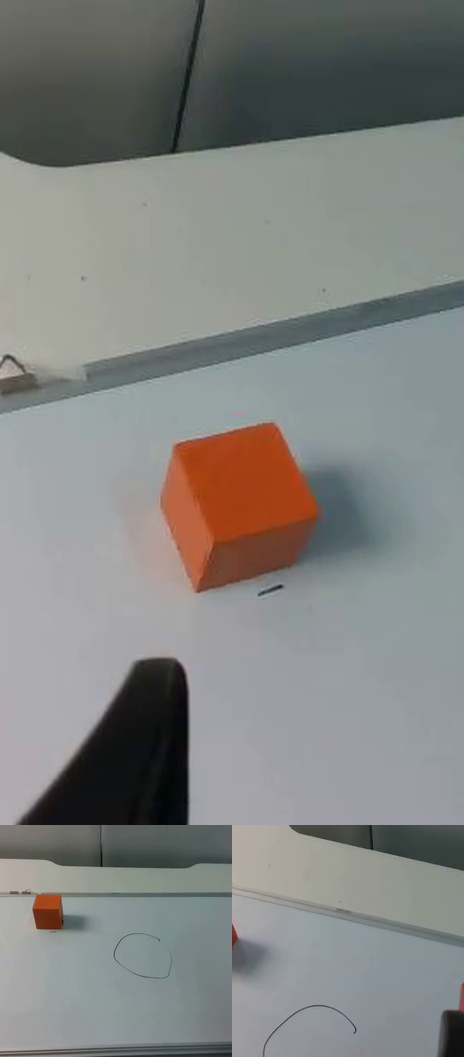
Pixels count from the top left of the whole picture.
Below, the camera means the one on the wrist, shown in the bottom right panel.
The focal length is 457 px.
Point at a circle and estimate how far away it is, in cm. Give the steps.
Position in the image: (311, 1045)
Opposite edges: (265, 1045), (361, 1045)
Size in pixels = 361 − 265 = 96 px
Real size ≈ 10.6 cm
Depth = focal length × real size / size in pixels = 457 × 10.6 / 96 = 50.5 cm
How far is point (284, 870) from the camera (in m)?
0.705
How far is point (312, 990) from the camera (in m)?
0.558
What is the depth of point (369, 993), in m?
0.555
